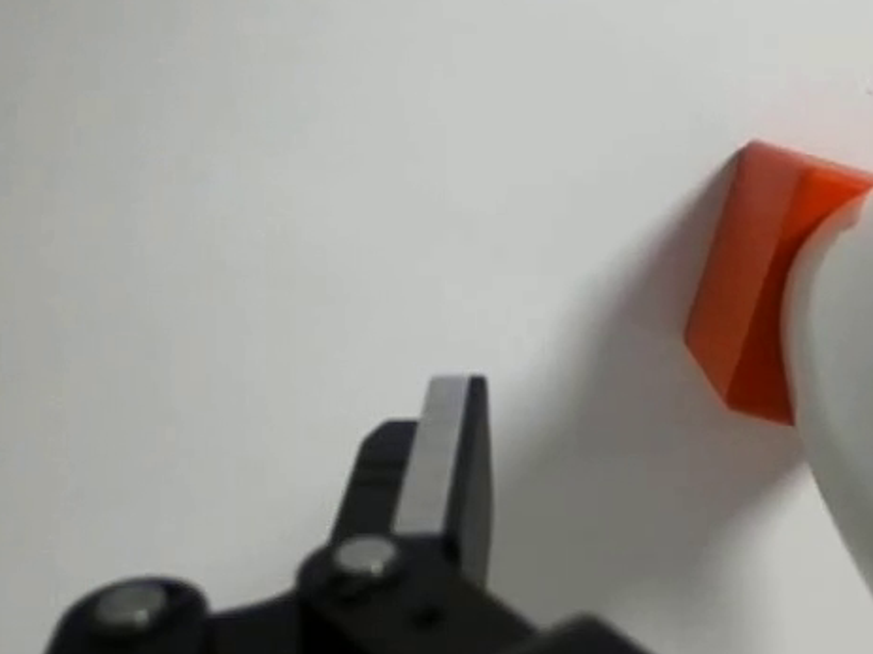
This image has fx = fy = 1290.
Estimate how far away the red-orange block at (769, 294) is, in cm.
25.2
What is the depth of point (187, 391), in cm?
28.9
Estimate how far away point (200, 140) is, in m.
0.278
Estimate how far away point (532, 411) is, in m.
0.298
